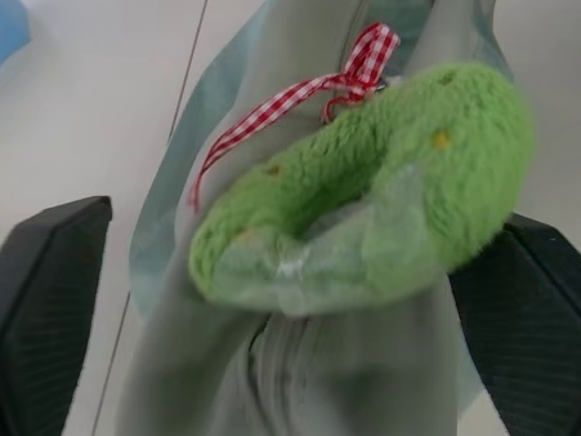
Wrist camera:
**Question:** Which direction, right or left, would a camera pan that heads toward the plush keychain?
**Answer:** right

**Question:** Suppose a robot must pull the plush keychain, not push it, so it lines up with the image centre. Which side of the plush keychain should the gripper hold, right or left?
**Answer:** left

